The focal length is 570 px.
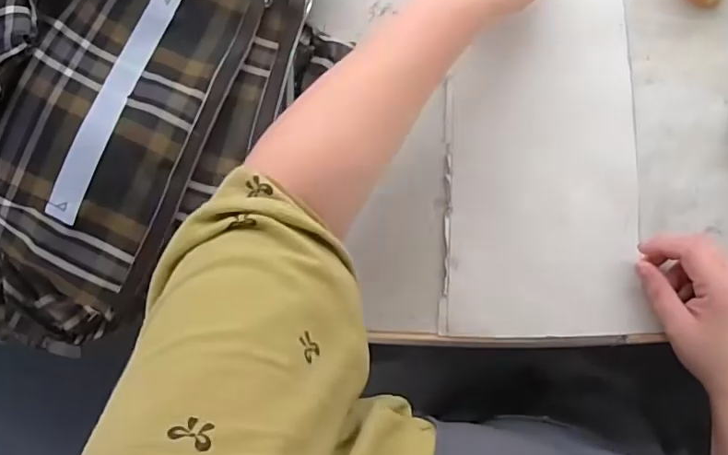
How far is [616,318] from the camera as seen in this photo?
397 mm

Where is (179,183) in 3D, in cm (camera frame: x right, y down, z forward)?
(-14.3, -3.1, 42.4)

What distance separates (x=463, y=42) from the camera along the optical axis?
0.370 meters

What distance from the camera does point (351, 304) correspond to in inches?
12.24

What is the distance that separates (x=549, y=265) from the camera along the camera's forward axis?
16.22 inches

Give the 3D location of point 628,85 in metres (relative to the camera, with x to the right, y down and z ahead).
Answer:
(0.226, -0.118, 0.438)

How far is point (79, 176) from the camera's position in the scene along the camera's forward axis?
1.251 ft

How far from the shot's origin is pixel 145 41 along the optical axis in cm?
41.8

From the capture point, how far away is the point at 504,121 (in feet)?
1.486

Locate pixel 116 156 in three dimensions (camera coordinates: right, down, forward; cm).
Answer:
(-18.7, -4.8, 39.8)

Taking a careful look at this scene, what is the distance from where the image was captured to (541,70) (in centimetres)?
45.5

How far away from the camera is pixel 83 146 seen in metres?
0.383
